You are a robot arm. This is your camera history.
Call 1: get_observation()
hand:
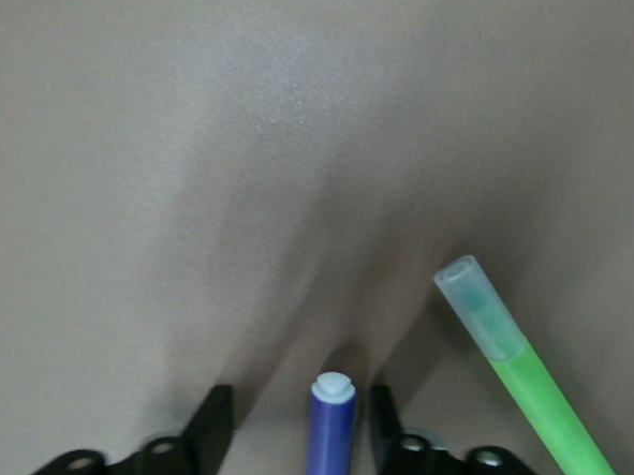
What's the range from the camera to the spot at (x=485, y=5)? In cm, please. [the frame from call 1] Roughly 13.1cm from the viewpoint.
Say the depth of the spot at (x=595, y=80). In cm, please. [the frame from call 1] About 13.4cm.
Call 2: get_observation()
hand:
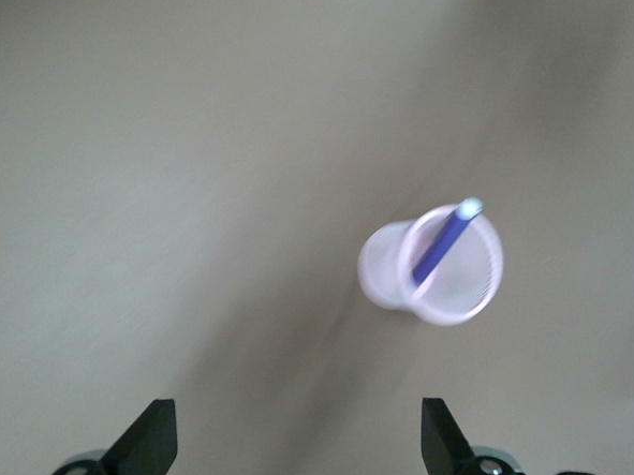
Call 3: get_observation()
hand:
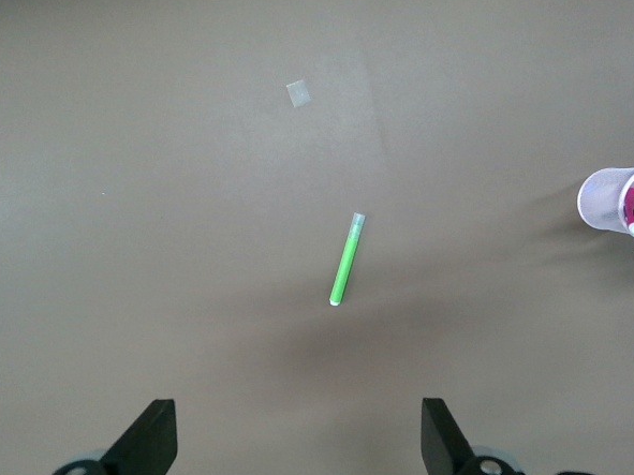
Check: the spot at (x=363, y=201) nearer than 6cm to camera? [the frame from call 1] No
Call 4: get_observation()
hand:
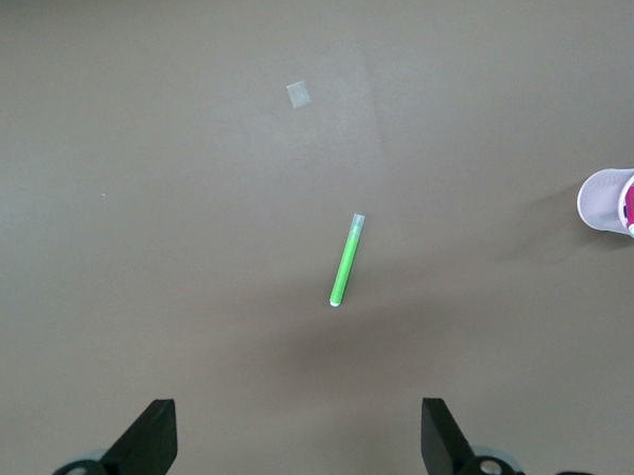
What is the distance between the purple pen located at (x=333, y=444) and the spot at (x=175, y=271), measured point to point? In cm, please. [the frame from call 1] It comes to 8.1cm.
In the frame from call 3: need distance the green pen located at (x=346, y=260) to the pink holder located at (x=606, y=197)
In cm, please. approx 32.5cm
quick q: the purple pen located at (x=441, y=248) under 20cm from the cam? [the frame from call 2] No
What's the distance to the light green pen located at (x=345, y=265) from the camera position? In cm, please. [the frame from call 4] About 56.7cm from the camera.
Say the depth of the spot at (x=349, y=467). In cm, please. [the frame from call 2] The spot at (x=349, y=467) sits about 38.5cm away.
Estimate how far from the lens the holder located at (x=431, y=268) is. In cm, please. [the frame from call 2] It's about 35.0cm away.
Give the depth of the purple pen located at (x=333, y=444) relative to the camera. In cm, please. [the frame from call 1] The purple pen located at (x=333, y=444) sits about 14.1cm away.
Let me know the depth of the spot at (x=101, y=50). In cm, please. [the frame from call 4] The spot at (x=101, y=50) sits about 55.7cm away.
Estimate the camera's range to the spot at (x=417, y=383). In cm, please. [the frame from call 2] Around 41.1cm.
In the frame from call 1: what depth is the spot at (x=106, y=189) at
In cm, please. 13.8cm.
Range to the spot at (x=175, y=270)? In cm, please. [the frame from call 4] The camera is 59.1cm from the spot at (x=175, y=270).
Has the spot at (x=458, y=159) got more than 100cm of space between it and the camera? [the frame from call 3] No
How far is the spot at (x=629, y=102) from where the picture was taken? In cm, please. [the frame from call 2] Approximately 51.7cm.
